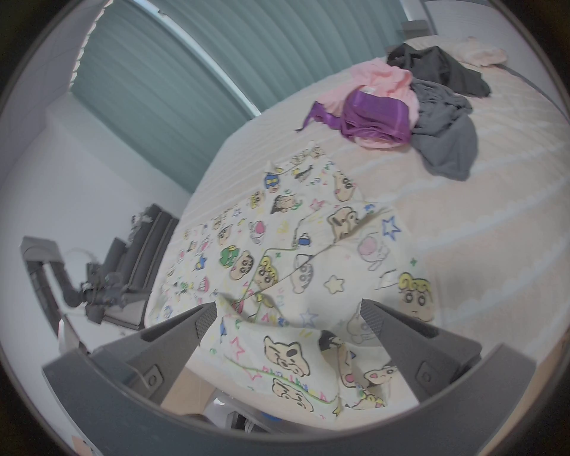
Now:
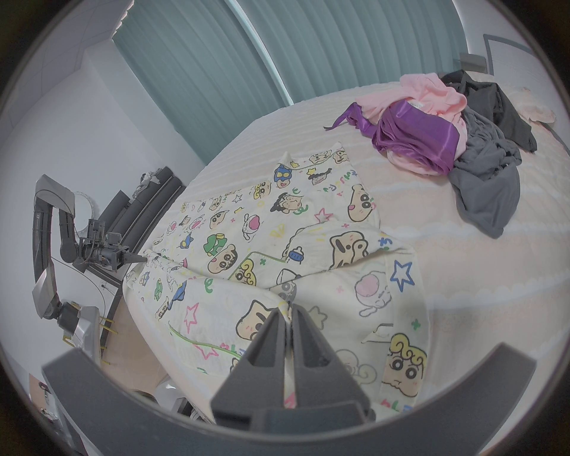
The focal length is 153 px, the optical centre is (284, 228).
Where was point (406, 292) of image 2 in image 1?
[398, 240]
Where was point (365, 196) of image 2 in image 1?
[346, 179]
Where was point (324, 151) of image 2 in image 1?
[302, 151]
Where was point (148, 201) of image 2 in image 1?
[145, 241]
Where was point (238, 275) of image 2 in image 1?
[260, 272]
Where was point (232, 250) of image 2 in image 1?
[247, 256]
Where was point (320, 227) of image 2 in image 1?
[317, 213]
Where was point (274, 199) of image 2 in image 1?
[270, 203]
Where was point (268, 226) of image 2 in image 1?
[273, 226]
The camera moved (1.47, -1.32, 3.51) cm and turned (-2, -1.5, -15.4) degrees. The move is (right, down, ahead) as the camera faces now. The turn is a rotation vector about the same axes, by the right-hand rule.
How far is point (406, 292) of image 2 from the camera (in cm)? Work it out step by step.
Same point in image 1: (398, 240)
Lens distortion: too large to triangulate
Estimated depth ≈ 9.7 cm
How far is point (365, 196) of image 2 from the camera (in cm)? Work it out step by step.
Same point in image 1: (346, 179)
Lens distortion: too large to triangulate
Estimated depth ≈ 17.3 cm
